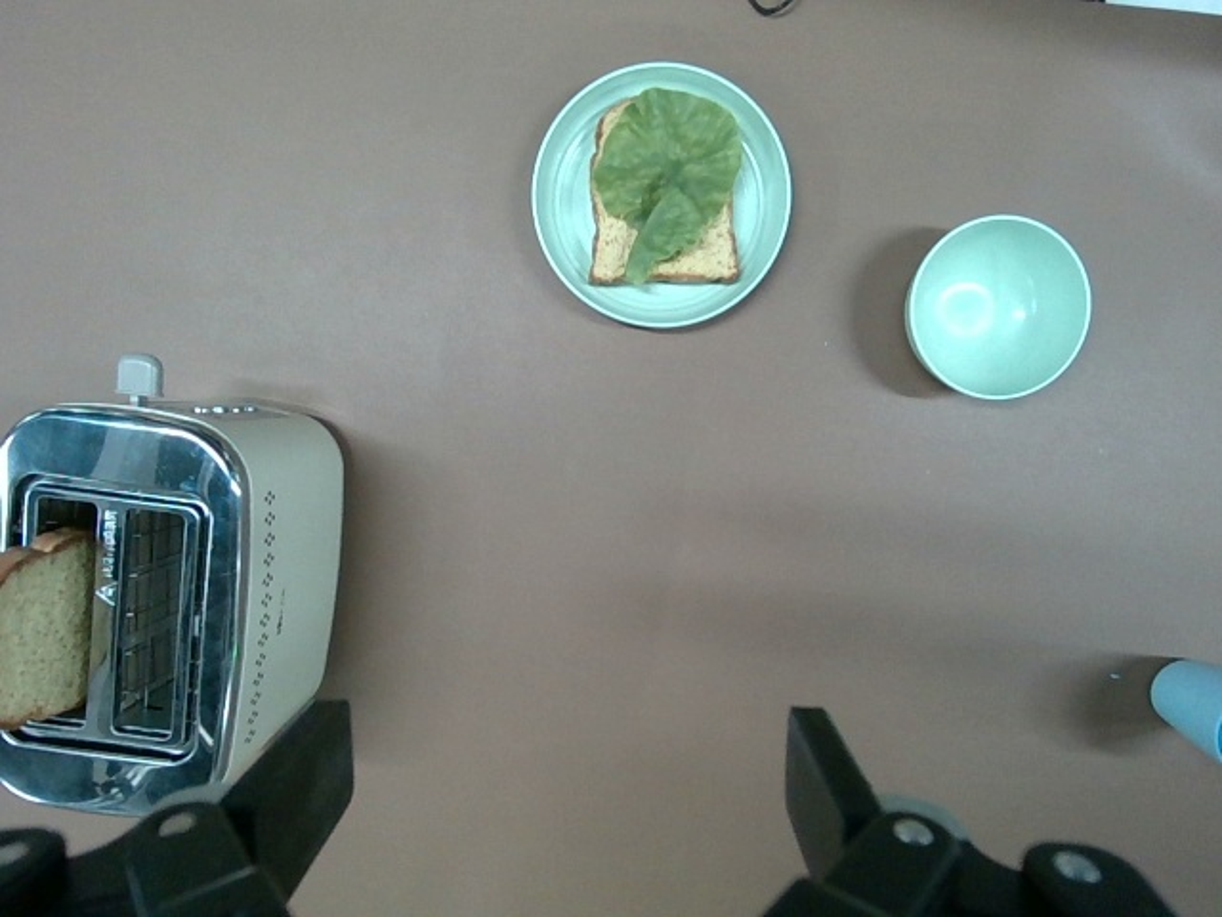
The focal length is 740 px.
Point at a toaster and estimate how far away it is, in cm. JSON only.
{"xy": [210, 501], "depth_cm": 43.3}
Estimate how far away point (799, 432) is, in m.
0.608
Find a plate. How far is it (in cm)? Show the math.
Pixel: (562, 205)
Edges: (661, 63), (661, 327)
Size in pixels = 327 - 63 = 264 px
Physical size ≈ 20.0 cm
Distance from the camera = focal length * physical size / size in pixels = 740 * 20.0 / 264 = 56.1 cm
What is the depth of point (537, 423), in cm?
60.8
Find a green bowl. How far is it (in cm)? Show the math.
Pixel: (999, 295)
Edges: (997, 216), (997, 398)
Size in pixels = 398 - 216 = 182 px
Physical size ≈ 13.6 cm
Distance from the camera = focal length * physical size / size in pixels = 740 * 13.6 / 182 = 55.3 cm
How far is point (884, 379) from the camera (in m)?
0.604
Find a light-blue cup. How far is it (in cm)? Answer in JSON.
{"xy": [1186, 692], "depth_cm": 58.8}
